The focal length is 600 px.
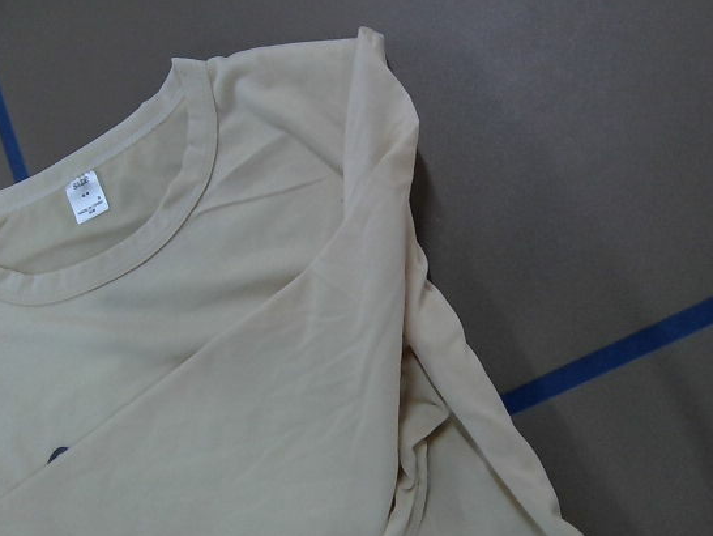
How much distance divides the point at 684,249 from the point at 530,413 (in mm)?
96

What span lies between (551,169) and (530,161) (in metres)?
0.010

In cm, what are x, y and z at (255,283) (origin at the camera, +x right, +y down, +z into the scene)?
(-5.1, 0.8, 30.7)

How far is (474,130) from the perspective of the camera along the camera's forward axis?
286 millimetres

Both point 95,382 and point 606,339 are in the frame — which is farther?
point 95,382

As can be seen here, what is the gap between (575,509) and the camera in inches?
9.88

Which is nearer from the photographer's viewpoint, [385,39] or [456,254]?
[456,254]

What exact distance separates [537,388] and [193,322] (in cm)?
17.3

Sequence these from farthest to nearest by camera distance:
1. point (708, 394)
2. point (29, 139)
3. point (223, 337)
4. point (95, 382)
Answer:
point (29, 139), point (95, 382), point (223, 337), point (708, 394)

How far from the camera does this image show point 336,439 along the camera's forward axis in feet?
0.900

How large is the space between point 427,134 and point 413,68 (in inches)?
1.38

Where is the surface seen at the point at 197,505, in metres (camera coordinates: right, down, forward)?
(-0.078, 0.116, 0.298)

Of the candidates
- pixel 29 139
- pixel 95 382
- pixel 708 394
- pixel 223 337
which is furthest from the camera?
pixel 29 139

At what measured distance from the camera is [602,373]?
0.838ft

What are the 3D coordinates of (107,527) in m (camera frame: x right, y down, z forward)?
(-0.127, 0.133, 0.312)

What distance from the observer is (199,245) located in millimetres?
320

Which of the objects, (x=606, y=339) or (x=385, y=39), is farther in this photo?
(x=385, y=39)

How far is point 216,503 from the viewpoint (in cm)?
29.5

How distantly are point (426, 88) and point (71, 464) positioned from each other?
269mm

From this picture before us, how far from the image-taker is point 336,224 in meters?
0.301

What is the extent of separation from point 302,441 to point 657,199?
0.192 meters

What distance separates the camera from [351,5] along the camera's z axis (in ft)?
1.028

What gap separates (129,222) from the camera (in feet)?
1.098
